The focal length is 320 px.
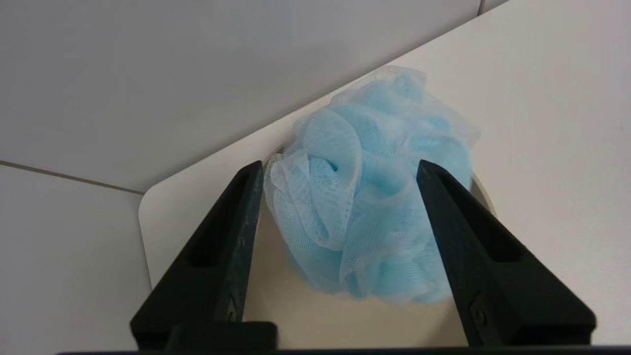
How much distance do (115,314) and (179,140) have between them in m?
0.167

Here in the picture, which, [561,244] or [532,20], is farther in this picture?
[532,20]

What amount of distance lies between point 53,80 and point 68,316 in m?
0.177

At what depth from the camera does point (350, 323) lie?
0.261m

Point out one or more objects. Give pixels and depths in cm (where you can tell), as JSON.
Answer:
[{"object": "plate", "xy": [296, 315], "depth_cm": 27.5}, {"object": "pouf", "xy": [374, 197]}]

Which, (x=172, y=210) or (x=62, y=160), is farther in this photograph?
(x=172, y=210)

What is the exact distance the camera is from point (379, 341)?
25.1 centimetres

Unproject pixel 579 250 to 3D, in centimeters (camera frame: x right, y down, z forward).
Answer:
(19.0, 5.4, 22.4)

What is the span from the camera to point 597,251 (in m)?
0.220

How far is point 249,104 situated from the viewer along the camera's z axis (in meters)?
0.305

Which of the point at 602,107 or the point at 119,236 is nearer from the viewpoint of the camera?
the point at 602,107

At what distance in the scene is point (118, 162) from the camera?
1.014ft

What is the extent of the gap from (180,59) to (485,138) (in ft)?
0.815

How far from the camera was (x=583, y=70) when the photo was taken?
249 millimetres

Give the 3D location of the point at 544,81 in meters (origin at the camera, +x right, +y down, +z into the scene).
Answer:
(0.190, -0.076, 0.257)

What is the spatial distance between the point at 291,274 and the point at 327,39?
0.205 meters

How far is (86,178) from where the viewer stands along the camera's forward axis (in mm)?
311

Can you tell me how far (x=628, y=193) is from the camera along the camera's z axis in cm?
22.1
